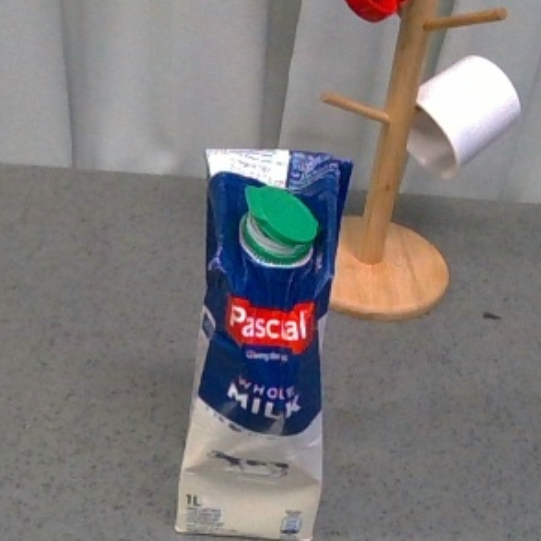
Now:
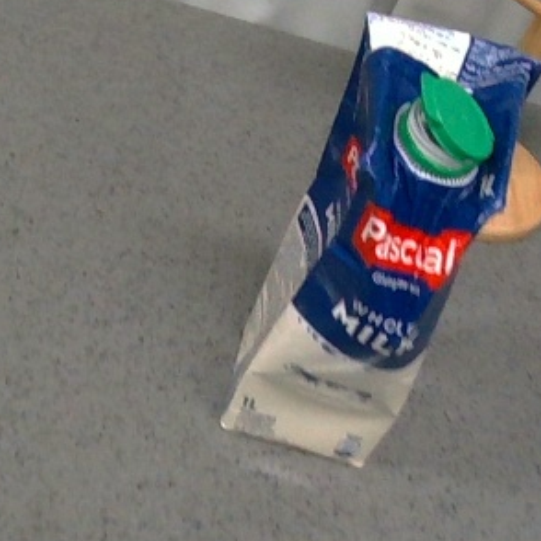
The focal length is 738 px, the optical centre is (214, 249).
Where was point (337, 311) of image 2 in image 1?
[231, 392]
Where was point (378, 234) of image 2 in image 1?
[240, 318]
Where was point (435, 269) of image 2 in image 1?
[294, 337]
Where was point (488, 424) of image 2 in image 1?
[422, 480]
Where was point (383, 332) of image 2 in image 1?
[268, 399]
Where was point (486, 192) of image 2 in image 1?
[319, 266]
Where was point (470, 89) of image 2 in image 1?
[295, 190]
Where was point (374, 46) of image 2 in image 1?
[212, 173]
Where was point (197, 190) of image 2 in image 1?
[129, 327]
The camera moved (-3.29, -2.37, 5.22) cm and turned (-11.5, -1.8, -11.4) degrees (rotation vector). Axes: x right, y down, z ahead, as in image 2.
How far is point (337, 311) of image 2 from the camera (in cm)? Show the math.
Match in image 1: (231, 392)
Lens distortion: small
Without the rotation = (231, 392) rotated by (11.5, 1.8, 11.4) degrees = (240, 246)
Shift in x = 240 − 337 = -97 px
Pixels from centre = 240 − 214 = 26 px
Depth = (focal length × move right − pixels from centre × move ahead) / shift = (738 × (-3.29) − 26 × 5.22) / (-97) = (-2428.02 − 135.72) / (-97) = -2563.74 / (-97) = 26.4 cm
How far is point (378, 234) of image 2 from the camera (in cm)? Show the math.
Match in image 1: (240, 318)
Lens distortion: small
Without the rotation = (240, 318) rotated by (11.5, 1.8, 11.4) degrees = (264, 176)
Shift in x = 264 − 378 = -114 px
Pixels from centre = 264 − 214 = 50 px
Depth = (focal length × move right − pixels from centre × move ahead) / shift = (738 × (-3.29) − 50 × 5.22) / (-114) = (-2428.02 − 261) / (-114) = -2689.02 / (-114) = 23.6 cm
